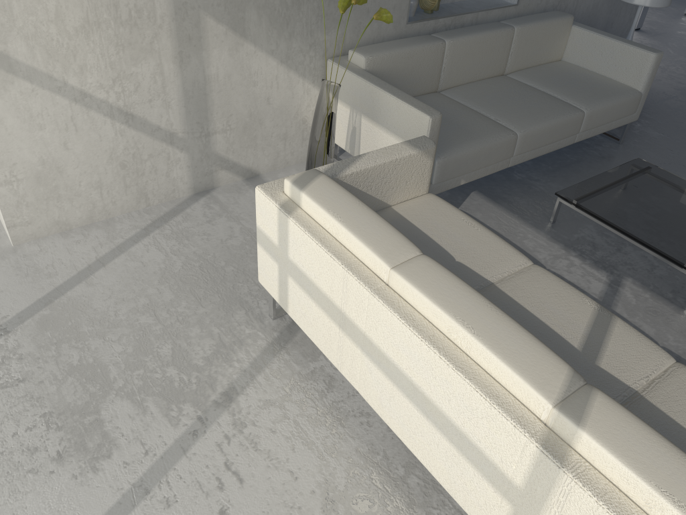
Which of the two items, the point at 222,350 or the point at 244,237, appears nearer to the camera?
the point at 222,350

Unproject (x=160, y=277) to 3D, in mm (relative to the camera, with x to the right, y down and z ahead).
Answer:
(-783, 85, 2549)

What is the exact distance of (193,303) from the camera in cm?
244

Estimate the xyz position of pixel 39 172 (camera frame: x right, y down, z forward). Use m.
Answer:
(-1.30, -0.36, 2.55)

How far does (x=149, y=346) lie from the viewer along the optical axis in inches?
88.0

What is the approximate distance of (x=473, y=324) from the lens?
149 centimetres

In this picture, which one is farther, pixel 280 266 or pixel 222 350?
pixel 222 350

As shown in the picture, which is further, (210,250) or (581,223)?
(581,223)

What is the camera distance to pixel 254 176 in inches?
128

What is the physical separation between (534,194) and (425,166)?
112 centimetres

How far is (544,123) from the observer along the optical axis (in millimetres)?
3155

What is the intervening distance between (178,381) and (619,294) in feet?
6.28

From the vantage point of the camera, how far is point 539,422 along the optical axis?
1342mm

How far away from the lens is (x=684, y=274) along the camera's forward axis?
9.15ft

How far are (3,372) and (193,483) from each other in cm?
85

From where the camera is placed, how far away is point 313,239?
1844mm

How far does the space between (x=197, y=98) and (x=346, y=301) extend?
1513 millimetres

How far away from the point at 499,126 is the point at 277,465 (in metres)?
2.06

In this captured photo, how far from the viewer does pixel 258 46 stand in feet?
9.34

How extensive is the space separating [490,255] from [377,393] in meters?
0.71

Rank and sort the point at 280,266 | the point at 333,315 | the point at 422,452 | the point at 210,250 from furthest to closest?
1. the point at 210,250
2. the point at 280,266
3. the point at 333,315
4. the point at 422,452

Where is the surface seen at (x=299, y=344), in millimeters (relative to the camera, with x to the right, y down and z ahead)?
(-169, 334, 2290)

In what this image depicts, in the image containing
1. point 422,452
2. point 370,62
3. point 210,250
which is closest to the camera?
point 422,452
